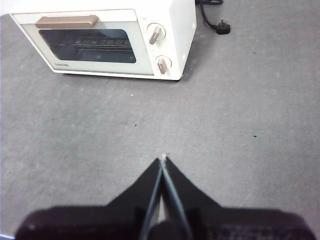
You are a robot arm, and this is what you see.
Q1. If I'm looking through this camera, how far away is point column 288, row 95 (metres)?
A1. 0.479 m

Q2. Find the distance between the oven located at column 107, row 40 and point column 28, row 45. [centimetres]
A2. 45.9 cm

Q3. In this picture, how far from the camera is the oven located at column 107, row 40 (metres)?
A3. 0.486 m

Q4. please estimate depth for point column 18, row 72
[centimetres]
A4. 69.7 cm

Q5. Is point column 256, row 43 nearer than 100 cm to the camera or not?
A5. yes

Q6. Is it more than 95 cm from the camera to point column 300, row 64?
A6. no

